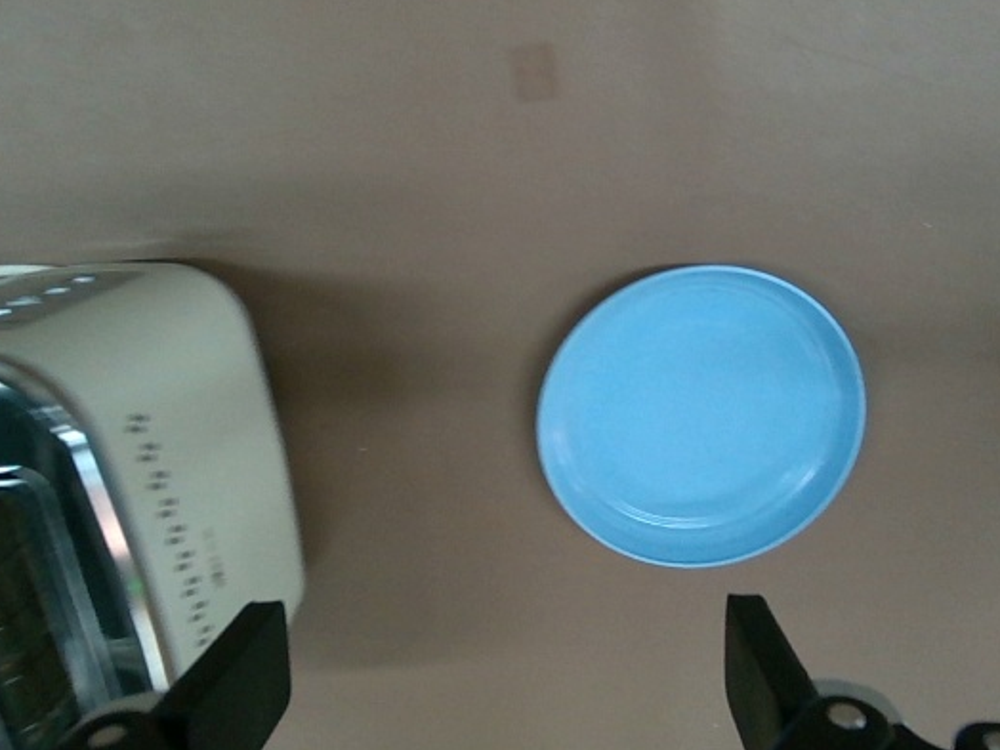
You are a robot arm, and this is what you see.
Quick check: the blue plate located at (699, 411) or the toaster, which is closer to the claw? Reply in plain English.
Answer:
The fingertips lie closer to one of the blue plate and the toaster: the toaster.
